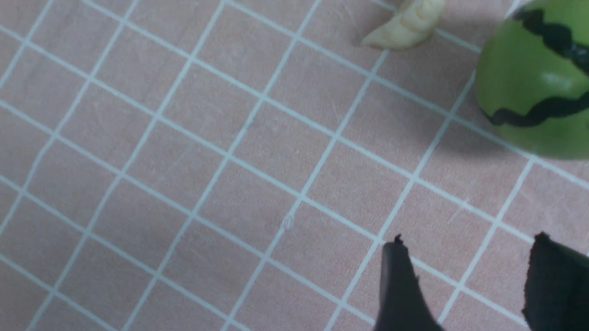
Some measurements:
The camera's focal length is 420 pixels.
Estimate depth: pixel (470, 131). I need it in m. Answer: 0.23 m
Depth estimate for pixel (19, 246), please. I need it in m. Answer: 0.24 m
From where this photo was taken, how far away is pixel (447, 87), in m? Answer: 0.23 m
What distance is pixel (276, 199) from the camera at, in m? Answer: 0.23 m
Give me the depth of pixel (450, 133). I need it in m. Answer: 0.23 m
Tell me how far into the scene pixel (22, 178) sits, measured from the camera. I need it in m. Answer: 0.25 m
